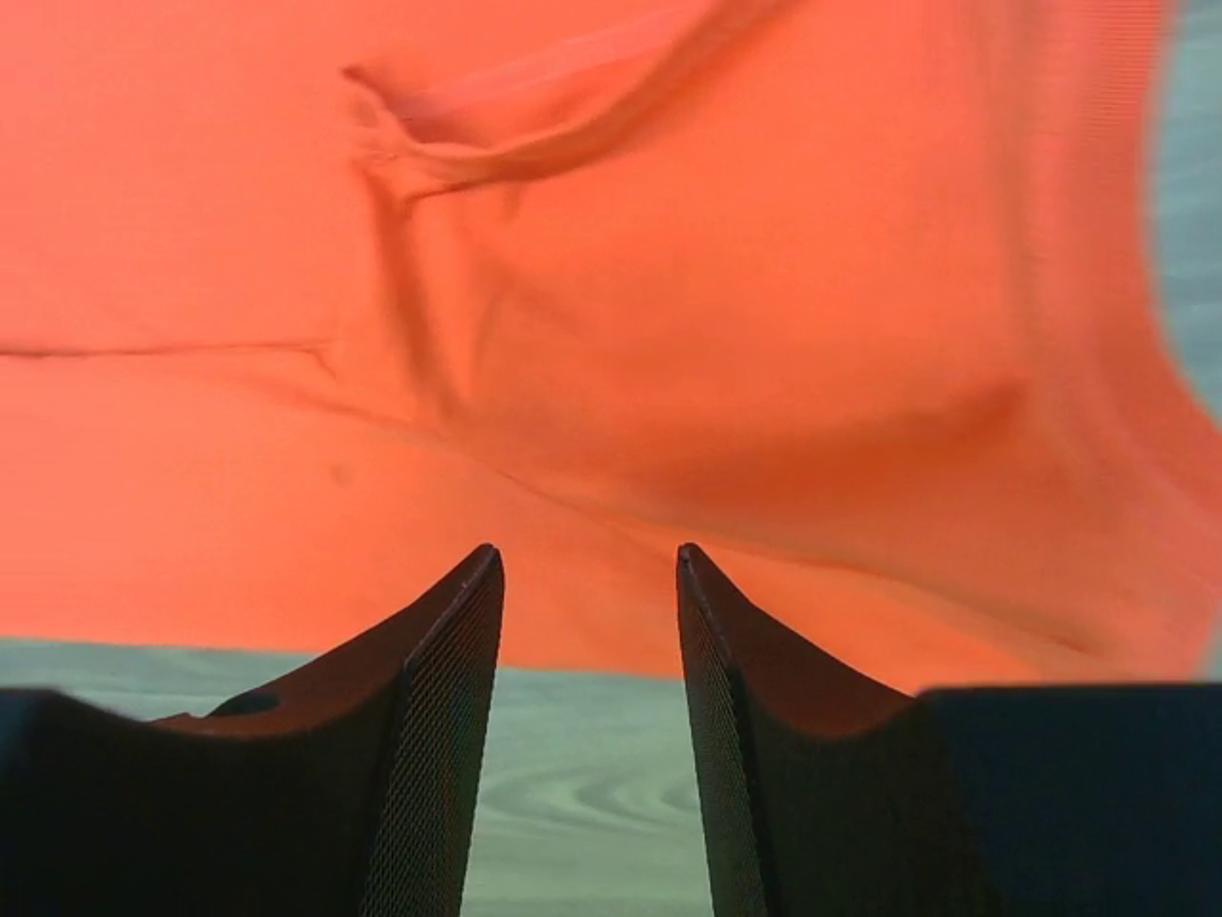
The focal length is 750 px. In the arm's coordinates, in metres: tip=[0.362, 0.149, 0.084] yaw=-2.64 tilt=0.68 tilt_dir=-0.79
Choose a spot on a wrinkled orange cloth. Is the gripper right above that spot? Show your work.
Wrinkled orange cloth: pixel (587, 287)
Where the gripper would land: (647, 479)
Offset right in the picture: about -0.016 m
Offset up in the picture: about 0.053 m
Picture right, in the arm's axes = (cos(yaw), sin(yaw)) = (cos(-2.64), sin(-2.64)) = (-0.877, -0.481)
Picture up, in the arm's axes = (-sin(yaw), cos(yaw)) = (0.481, -0.877)
Move = offset right * picture right + offset up * picture up = -0.016 * (-0.877, -0.481) + 0.053 * (0.481, -0.877) = (0.040, -0.039) m
New position = tip + move = (0.362, 0.149) + (0.040, -0.039) = (0.402, 0.110) m
Distance to move = sqrt(0.040^2 + (-0.039)^2) = 0.056 m
Lined up (within 0.02 m)? 0.056 >= 0.02, so no
